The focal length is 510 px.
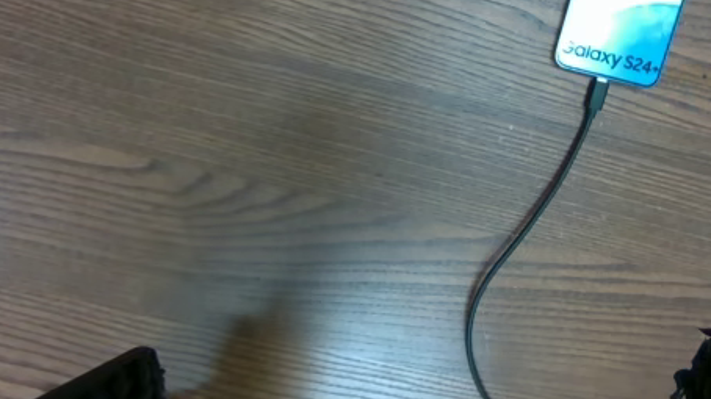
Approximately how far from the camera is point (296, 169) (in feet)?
1.221

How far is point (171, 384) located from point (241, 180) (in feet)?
0.581

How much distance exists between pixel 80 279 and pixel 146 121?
0.437 feet

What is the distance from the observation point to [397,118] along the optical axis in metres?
0.358

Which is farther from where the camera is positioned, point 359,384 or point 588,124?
point 359,384

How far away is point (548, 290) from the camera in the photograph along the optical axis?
37.7 cm

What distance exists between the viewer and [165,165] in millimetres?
379

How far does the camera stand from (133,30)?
36.0cm

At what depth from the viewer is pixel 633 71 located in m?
0.329

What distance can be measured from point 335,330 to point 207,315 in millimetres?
99

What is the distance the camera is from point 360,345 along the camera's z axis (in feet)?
1.310

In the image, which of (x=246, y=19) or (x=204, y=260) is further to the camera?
(x=204, y=260)

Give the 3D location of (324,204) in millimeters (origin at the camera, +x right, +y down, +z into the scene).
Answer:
(-21, 3, 376)

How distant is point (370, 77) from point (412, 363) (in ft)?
0.728

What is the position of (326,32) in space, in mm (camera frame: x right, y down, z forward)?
(-19, -114, 349)

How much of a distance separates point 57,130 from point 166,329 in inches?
6.47

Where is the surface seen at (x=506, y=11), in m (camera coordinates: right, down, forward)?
(0.103, -0.128, 0.336)

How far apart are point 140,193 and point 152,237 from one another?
0.034 m

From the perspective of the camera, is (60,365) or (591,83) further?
(60,365)

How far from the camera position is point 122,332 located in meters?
0.413

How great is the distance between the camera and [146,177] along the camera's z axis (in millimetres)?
382
